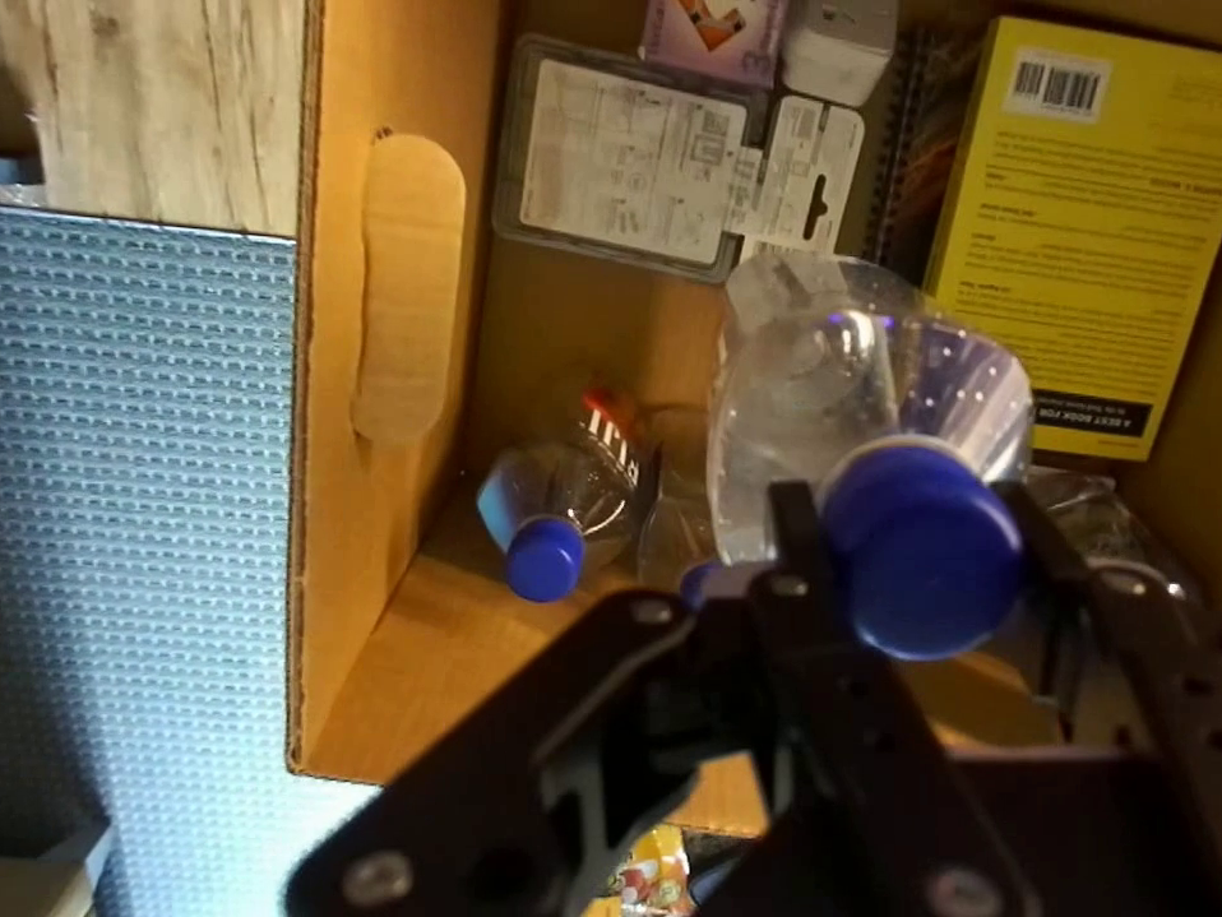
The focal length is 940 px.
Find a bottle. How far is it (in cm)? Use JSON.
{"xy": [558, 491], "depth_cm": 41.8}
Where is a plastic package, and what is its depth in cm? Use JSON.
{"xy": [625, 134], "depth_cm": 45.8}
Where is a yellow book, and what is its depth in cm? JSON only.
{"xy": [1114, 124], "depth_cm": 45.1}
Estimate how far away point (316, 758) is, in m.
0.339
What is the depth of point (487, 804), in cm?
8.7
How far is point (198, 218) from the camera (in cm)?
128.6
